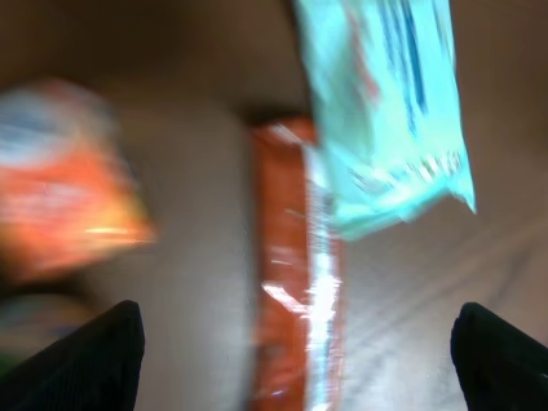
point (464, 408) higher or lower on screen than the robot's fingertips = lower
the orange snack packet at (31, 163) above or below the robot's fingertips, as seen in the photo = above
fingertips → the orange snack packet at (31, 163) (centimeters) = 14.1
